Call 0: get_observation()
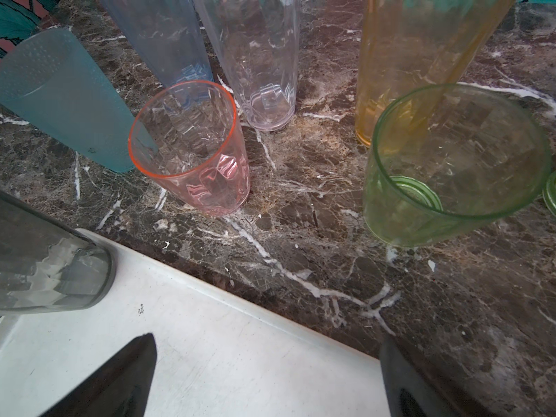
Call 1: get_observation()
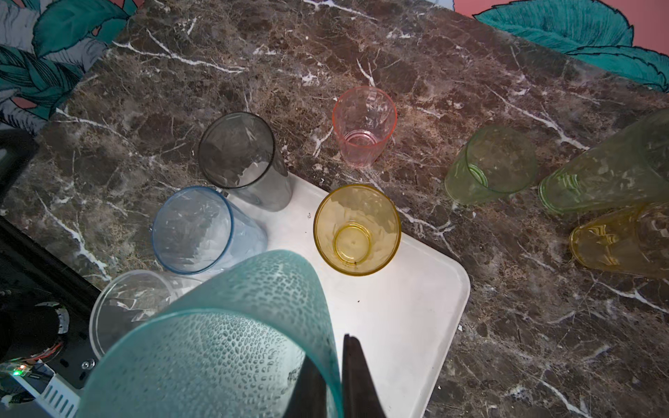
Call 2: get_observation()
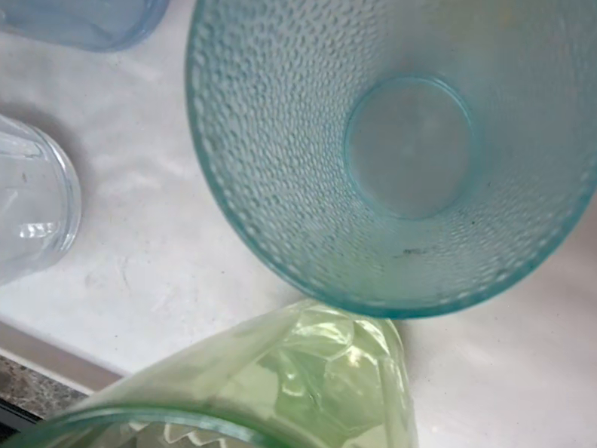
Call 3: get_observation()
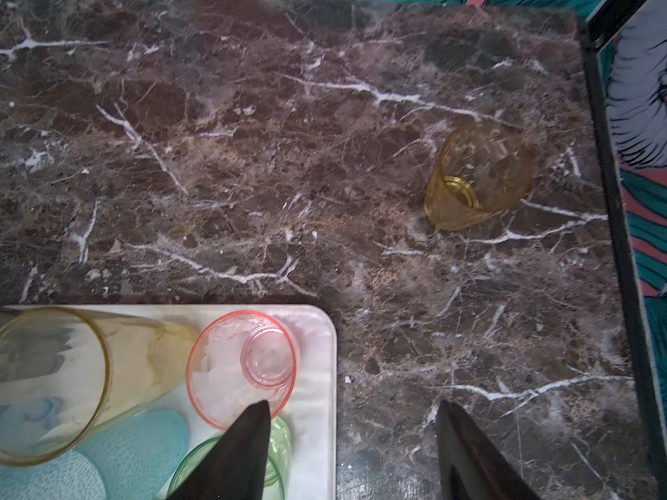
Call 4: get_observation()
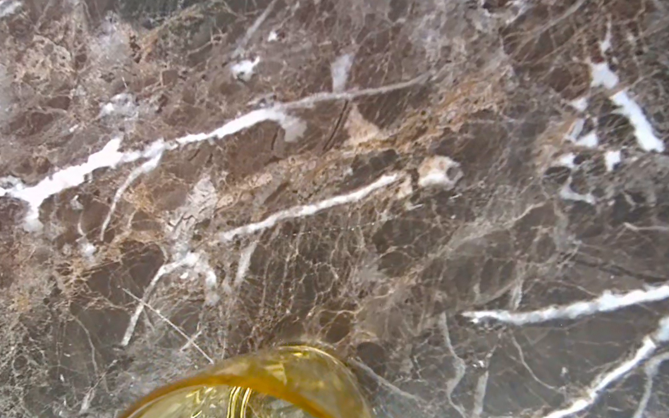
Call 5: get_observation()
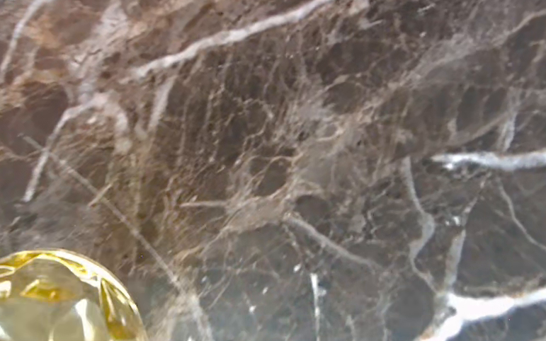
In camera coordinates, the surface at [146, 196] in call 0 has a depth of 26.0 centimetres.
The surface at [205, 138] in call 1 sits 25.3 centimetres from the camera.
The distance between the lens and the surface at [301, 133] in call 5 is 17.5 centimetres.
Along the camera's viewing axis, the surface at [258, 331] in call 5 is 18.0 centimetres out.
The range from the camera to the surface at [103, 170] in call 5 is 18.1 centimetres.
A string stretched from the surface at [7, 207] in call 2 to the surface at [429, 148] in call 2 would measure 14.9 centimetres.
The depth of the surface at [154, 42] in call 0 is 23.2 centimetres.
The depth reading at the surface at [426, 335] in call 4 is 17.6 centimetres.
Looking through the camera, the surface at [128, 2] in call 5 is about 17.6 centimetres away.
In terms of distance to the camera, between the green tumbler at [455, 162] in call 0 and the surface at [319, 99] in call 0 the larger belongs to the surface at [319, 99] in call 0.
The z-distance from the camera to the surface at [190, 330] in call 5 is 18.2 centimetres.
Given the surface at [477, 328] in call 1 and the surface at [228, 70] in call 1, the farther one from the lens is the surface at [228, 70] in call 1.
